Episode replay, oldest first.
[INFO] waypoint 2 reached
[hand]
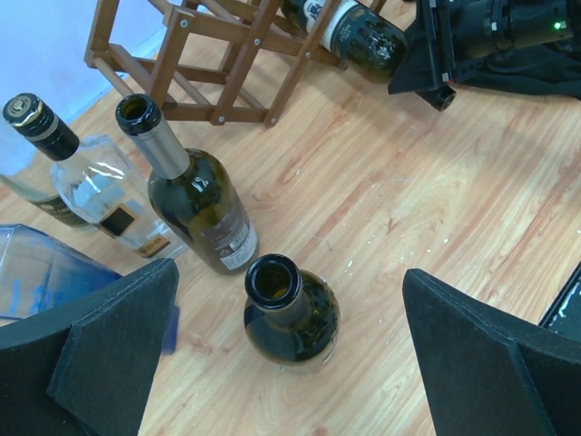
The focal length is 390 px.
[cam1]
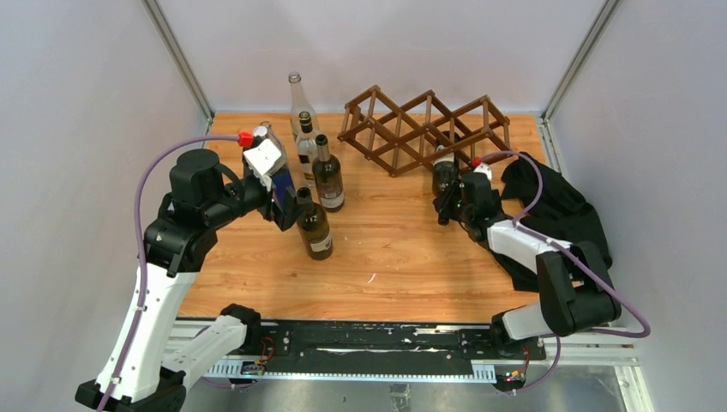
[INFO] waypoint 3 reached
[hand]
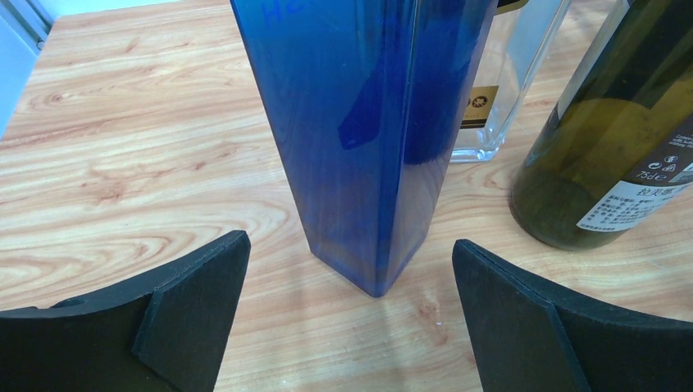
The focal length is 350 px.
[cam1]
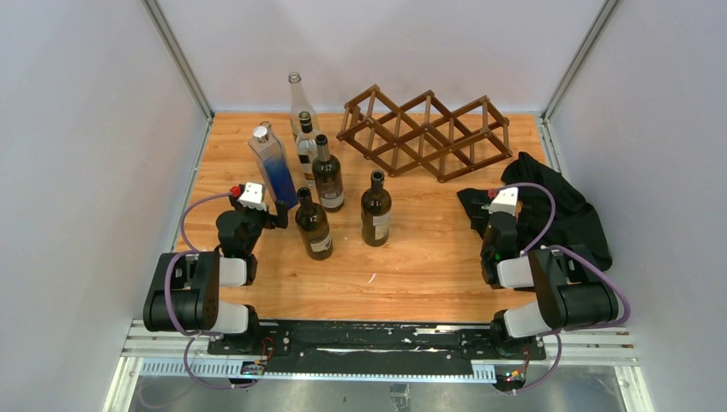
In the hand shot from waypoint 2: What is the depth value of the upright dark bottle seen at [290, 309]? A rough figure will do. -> roughly 21 centimetres
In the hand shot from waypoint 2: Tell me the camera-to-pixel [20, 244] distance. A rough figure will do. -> roughly 25 centimetres
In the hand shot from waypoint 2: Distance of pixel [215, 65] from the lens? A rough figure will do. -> roughly 65 centimetres
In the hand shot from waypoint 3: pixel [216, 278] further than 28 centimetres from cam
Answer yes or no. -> no
